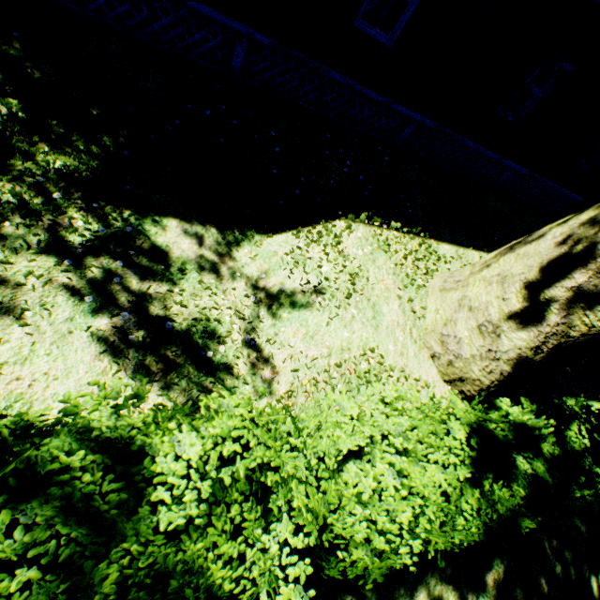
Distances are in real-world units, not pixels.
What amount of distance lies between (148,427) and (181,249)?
3135mm

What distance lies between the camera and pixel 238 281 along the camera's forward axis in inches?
178

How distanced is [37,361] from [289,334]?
2.82 metres

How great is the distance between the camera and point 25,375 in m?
2.95

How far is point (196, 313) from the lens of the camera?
402 cm

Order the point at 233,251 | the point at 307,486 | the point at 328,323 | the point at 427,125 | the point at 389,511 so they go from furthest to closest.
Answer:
the point at 427,125 → the point at 233,251 → the point at 328,323 → the point at 389,511 → the point at 307,486

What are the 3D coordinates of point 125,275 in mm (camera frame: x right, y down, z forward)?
(-2223, -316, 3814)

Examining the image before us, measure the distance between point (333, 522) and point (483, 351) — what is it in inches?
141

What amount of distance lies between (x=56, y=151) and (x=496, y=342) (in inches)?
265

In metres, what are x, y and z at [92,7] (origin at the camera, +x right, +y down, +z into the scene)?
(-3.77, -5.31, 5.44)

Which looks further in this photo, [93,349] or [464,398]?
[464,398]

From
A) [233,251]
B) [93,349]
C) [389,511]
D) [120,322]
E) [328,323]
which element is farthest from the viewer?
[233,251]

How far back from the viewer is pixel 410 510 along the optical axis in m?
2.28

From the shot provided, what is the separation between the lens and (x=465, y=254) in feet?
23.6

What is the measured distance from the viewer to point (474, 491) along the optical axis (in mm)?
2648

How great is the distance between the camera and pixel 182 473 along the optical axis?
1642mm

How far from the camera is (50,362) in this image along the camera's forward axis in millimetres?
3084

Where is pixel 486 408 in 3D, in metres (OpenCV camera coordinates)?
(2.13, 1.24, 3.43)

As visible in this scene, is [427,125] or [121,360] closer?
[121,360]

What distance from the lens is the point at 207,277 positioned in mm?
4324

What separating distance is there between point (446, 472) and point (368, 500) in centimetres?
88

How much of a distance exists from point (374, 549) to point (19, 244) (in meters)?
4.66

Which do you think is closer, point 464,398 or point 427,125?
point 464,398
